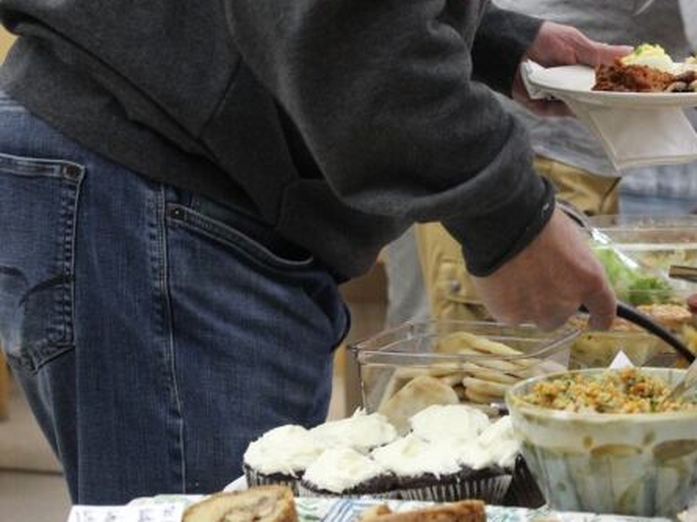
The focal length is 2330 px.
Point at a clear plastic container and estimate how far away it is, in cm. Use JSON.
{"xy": [458, 358], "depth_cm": 203.5}
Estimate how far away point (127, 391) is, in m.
2.098
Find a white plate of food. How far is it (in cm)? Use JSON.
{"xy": [658, 77], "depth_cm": 247.1}
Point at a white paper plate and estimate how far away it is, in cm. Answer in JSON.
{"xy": [589, 96], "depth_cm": 238.9}
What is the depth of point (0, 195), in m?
2.066
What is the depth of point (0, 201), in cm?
206.6
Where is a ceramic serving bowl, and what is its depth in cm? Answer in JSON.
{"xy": [628, 450], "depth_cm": 174.5}
